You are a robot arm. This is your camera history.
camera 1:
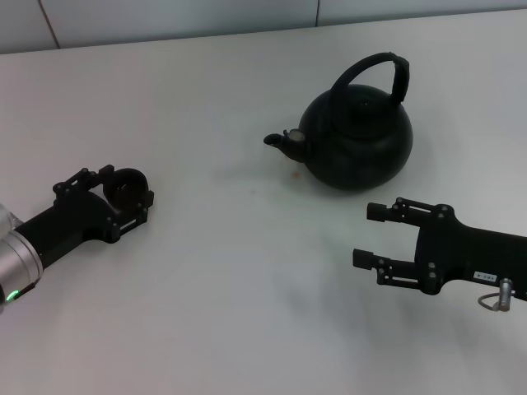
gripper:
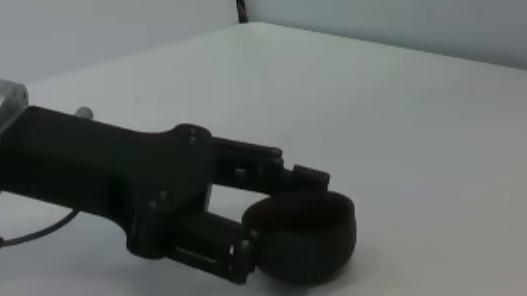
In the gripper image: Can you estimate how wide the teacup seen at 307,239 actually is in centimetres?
5 centimeters.
